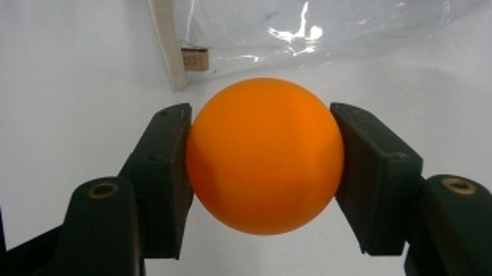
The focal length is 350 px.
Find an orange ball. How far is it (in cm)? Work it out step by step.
Location: (265, 146)
Edges: (209, 101), (319, 211)
Size in pixels = √((319 − 209)² + (211 − 101)²) = 156 px
True size ≈ 4.3 cm
Distance from the camera = focal length × true size ÷ size in pixels = 350 × 4.3 ÷ 156 = 9.6 cm
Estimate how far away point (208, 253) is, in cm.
26.2
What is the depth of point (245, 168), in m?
0.088
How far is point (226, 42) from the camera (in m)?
0.274
